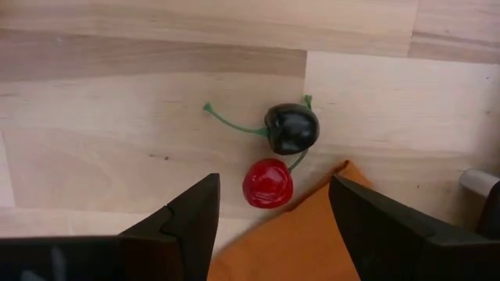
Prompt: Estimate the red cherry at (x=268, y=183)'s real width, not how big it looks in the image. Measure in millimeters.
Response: 24 millimeters.

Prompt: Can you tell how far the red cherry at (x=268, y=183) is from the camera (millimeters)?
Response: 121 millimeters.

